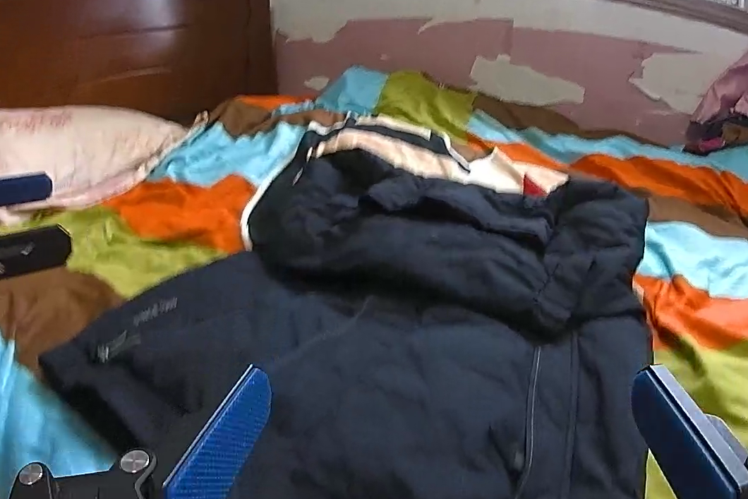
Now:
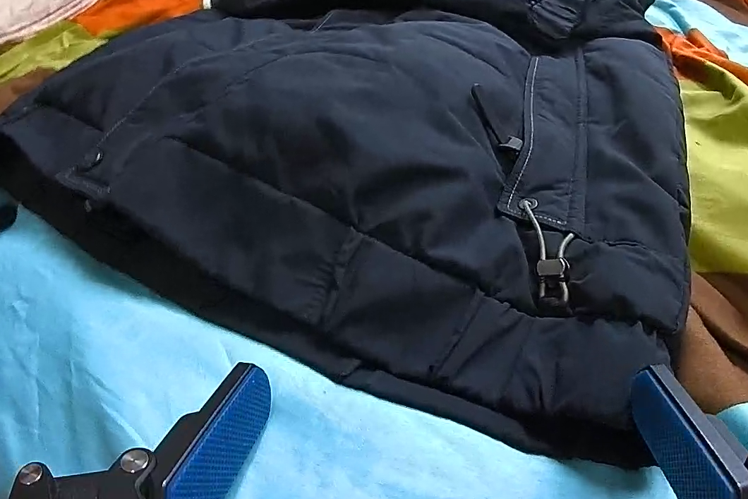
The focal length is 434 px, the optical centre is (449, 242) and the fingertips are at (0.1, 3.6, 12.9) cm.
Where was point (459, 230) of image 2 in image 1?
out of view
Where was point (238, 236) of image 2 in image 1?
out of view
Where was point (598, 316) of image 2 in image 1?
out of view
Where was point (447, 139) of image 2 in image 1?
[472, 475]
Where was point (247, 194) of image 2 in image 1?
out of view
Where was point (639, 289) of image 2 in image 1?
out of view
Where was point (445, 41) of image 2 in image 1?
[467, 369]
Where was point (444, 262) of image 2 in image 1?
out of view
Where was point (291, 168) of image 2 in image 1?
out of view
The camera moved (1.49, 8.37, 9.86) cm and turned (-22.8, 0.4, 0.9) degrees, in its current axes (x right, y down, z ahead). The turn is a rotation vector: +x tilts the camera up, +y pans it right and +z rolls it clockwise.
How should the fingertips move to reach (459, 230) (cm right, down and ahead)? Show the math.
In image 1: out of view, so can't triangulate
Estimated depth ≈ 15.5 cm
Right of the camera = (x − centre x) × depth ÷ focal length = (459 − 449) × 15.5 ÷ 434 = 0.4 cm
Down from the camera = (y − centre y) × depth ÷ focal length = (230 − 242) × 15.5 ÷ 434 = -0.4 cm
Offset = (right, down, depth) − fingertips = (0.4, -0.4, 15.5) − (0.1, 3.6, 12.9) = (0.3, -4.0, 2.6) cm
Between the fingers? no
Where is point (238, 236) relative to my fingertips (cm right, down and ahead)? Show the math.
In image 1: out of view, so can't triangulate
Estimated depth ≈ 14.0 cm
Right of the camera ≈ -7.4 cm
Down from the camera ≈ -0.2 cm
Offset = (right, down, depth) − fingertips = (-7.4, -0.2, 14.0) − (0.1, 3.6, 12.9) = (-7.5, -3.8, 1.1) cm
Between the fingers? no
